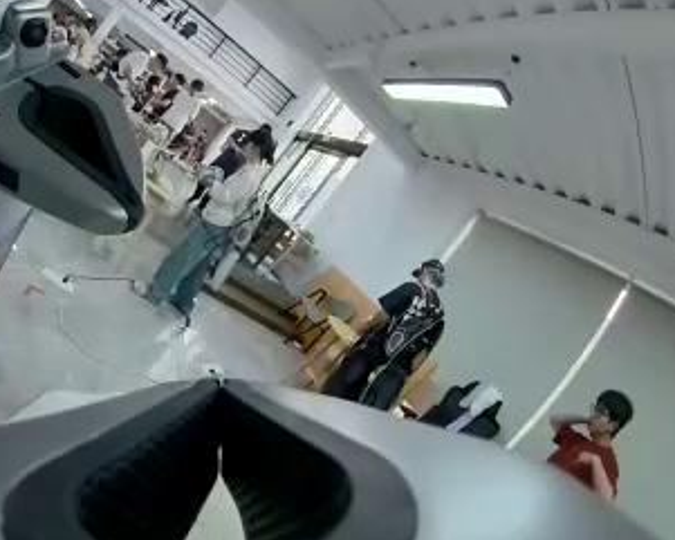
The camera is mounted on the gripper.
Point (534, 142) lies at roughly 2.7 metres from the camera.
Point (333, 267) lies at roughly 4.5 metres from the camera.
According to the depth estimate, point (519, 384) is 3.0 metres from the camera.
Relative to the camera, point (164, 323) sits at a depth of 2.2 metres.
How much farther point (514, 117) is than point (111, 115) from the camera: 2.4 metres.
